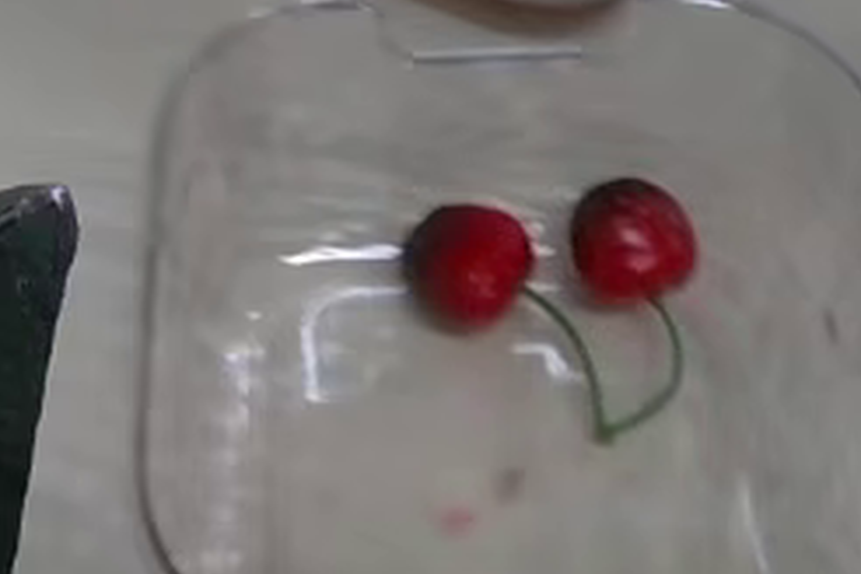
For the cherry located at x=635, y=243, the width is 0.03 m.
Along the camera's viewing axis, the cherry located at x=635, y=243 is 0.32 m out.
